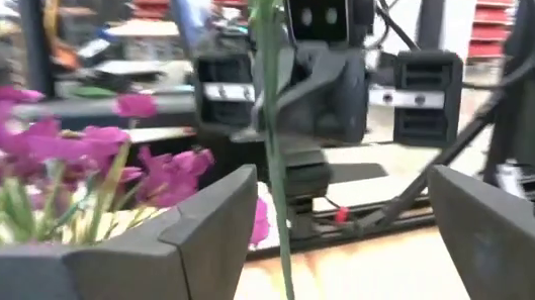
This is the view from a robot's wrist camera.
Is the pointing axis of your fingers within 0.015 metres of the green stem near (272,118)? Nope.
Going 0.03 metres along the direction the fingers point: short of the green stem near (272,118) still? Yep.
